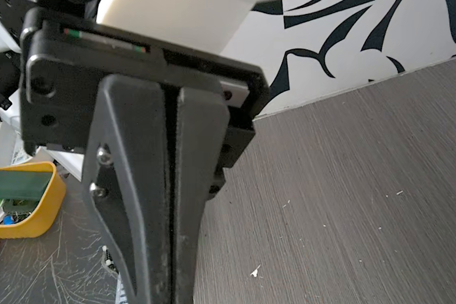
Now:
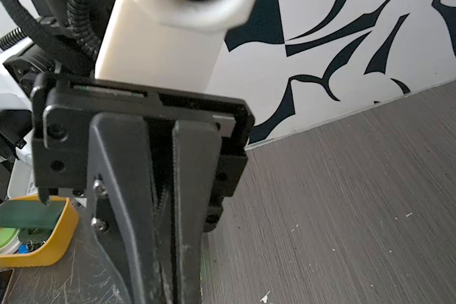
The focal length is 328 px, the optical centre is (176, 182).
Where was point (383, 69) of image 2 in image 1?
[380, 46]
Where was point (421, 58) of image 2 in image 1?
[418, 36]
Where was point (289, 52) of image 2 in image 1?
[288, 24]
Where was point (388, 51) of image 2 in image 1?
[386, 27]
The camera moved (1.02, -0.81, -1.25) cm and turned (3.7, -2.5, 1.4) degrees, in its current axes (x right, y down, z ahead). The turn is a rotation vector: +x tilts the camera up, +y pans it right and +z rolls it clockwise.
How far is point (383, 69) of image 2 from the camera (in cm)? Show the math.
In image 1: (380, 46)
Lens distortion: small, but non-square pixels can throw off triangulation
Estimated depth ≈ 67.5 cm
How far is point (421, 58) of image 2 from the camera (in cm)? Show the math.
In image 1: (418, 36)
Lens distortion: small, but non-square pixels can throw off triangulation
Estimated depth ≈ 65.9 cm
